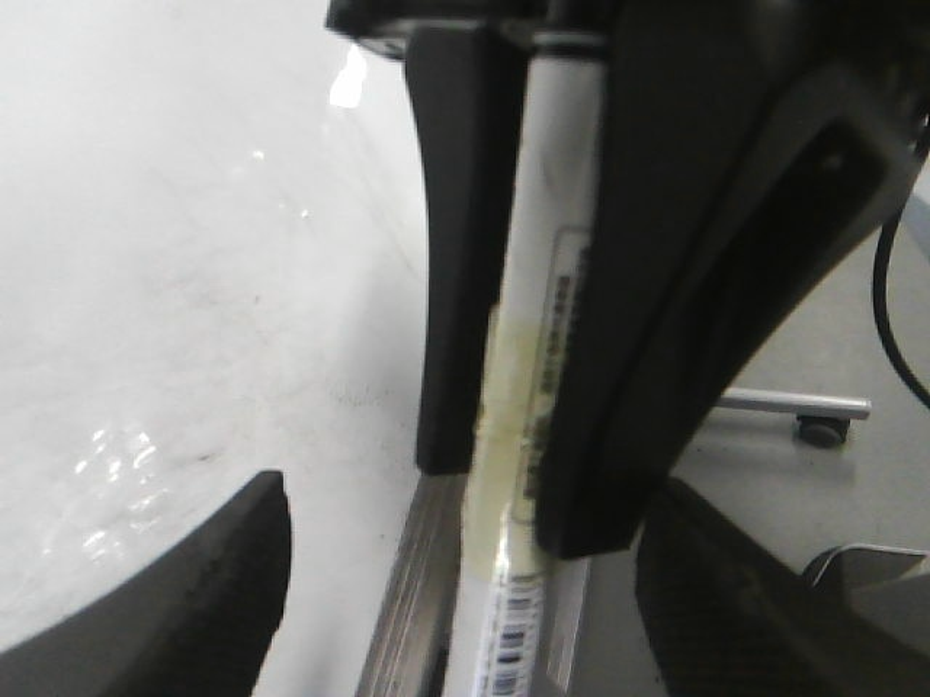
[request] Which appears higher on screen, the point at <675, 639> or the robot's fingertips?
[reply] the robot's fingertips
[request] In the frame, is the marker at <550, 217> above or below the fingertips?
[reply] above
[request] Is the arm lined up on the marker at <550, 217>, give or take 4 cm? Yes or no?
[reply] no
